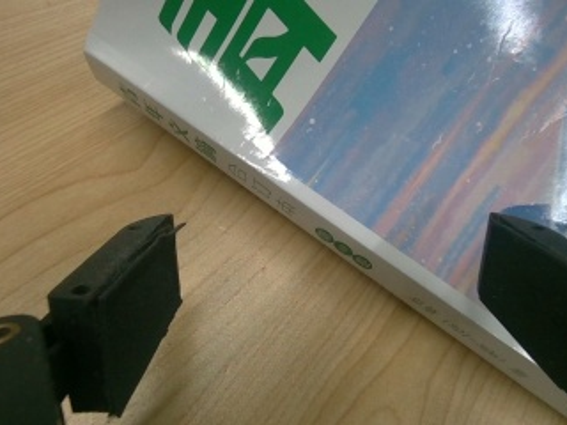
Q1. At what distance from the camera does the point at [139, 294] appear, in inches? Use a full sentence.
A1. The depth of the point at [139, 294] is 2.8 inches.

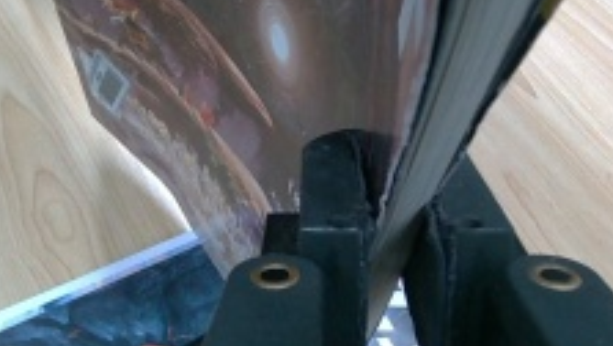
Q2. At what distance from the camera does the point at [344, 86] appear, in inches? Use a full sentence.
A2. The depth of the point at [344, 86] is 4.0 inches.

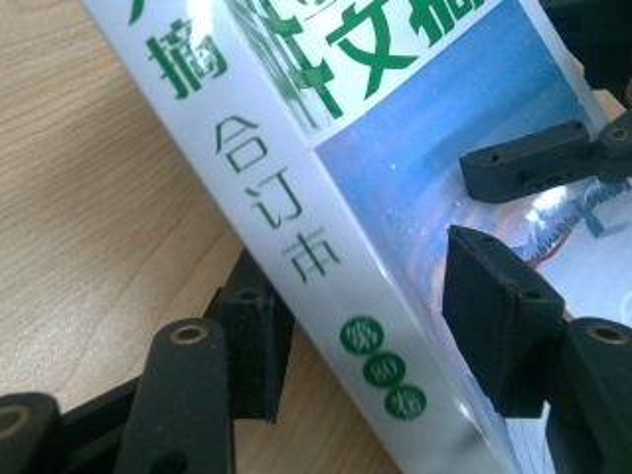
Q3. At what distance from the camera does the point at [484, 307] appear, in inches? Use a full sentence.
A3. The depth of the point at [484, 307] is 3.0 inches.

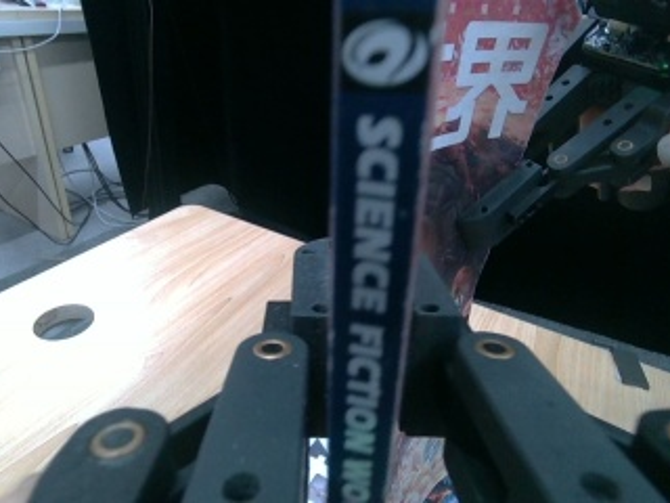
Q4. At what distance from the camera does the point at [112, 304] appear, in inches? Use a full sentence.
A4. The depth of the point at [112, 304] is 16.5 inches.

